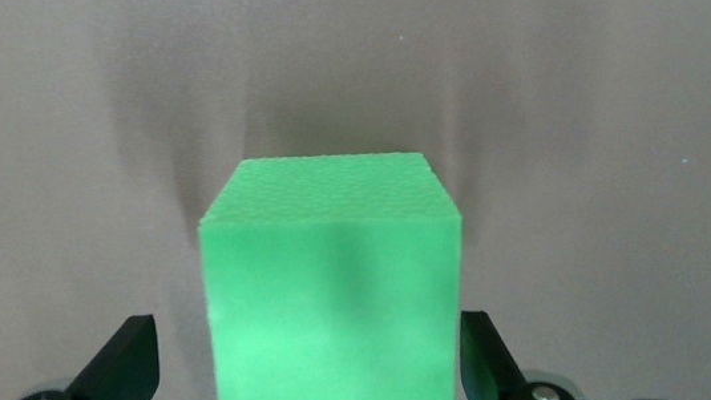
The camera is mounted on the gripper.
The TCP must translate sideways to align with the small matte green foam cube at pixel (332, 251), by 0.8 centimeters right.
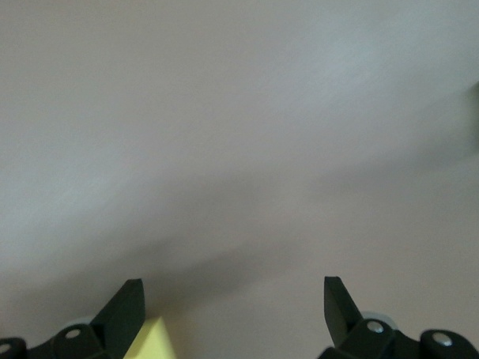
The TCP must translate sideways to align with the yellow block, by 9.3 centimeters left.
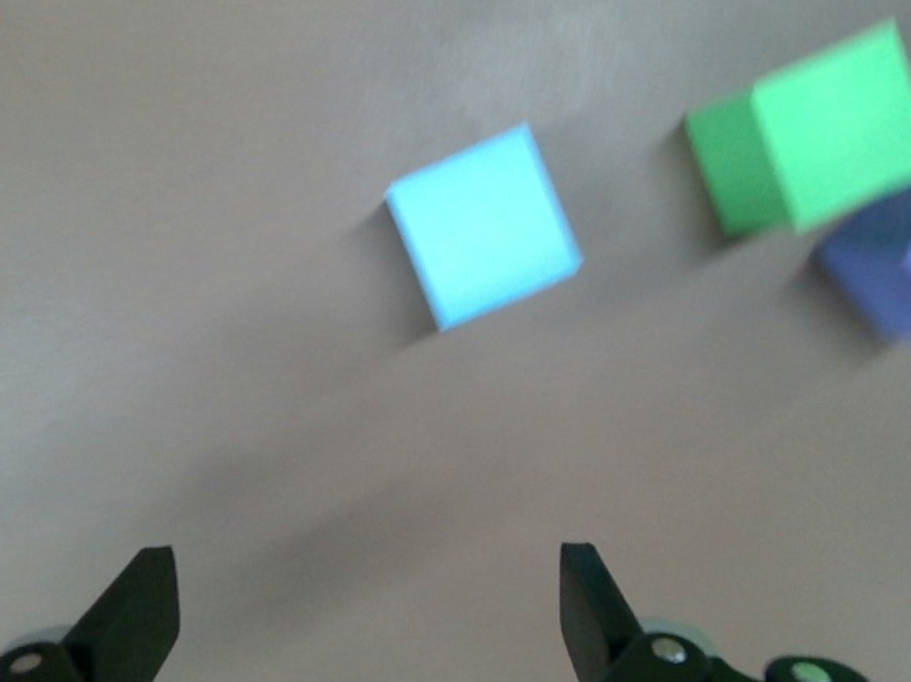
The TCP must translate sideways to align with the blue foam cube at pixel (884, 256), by 21.8 centimeters right.
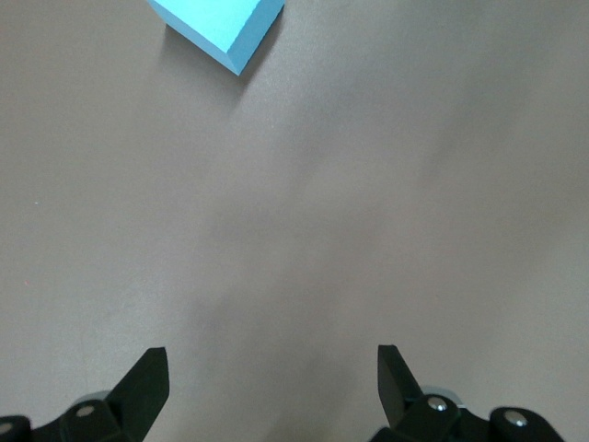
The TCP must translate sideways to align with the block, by 2.8 centimeters left.
